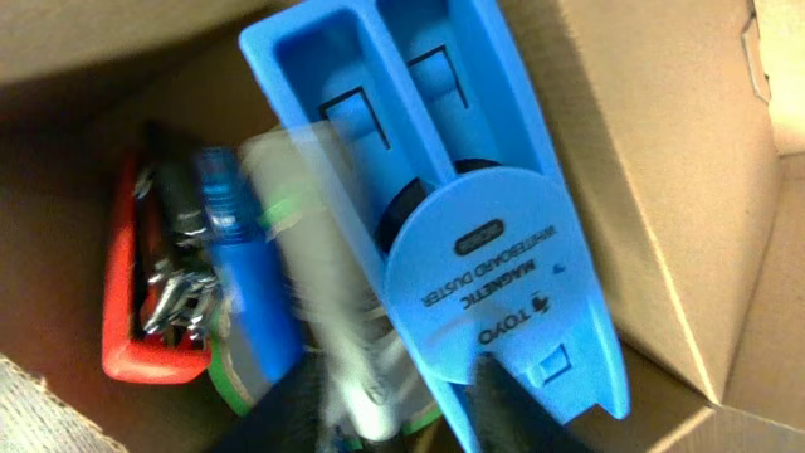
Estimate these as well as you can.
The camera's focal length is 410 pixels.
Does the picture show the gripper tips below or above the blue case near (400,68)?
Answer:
Below.
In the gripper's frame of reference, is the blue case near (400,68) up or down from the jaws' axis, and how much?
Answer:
Up: 6.5 centimetres.
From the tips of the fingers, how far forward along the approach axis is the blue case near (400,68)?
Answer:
Approximately 1.9 centimetres.
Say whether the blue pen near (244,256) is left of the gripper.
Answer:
yes
